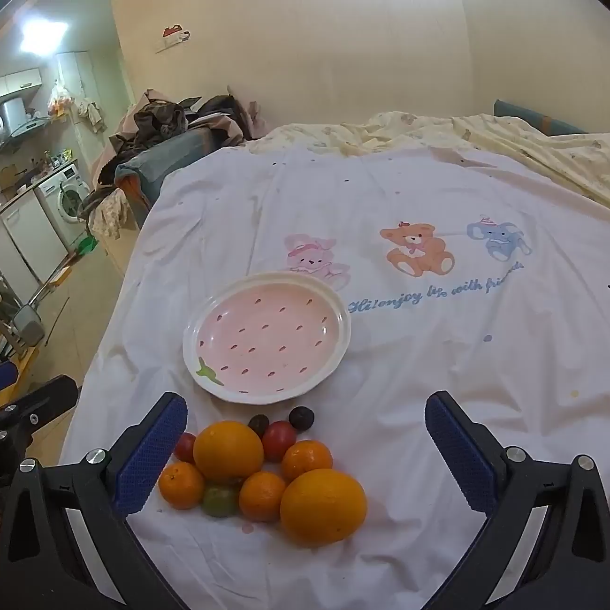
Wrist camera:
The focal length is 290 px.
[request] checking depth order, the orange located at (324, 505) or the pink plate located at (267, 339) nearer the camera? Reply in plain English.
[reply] Checking the orange located at (324, 505) against the pink plate located at (267, 339), the one with less depth is the orange.
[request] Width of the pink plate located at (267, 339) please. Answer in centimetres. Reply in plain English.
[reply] The physical width of the pink plate located at (267, 339) comes out to 19 centimetres.
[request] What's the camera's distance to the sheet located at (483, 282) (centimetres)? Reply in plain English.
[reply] The sheet located at (483, 282) has a depth from the camera of 35 centimetres.
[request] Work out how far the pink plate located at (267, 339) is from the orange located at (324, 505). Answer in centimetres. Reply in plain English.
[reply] The direct distance between the pink plate located at (267, 339) and the orange located at (324, 505) works out to 22 centimetres.
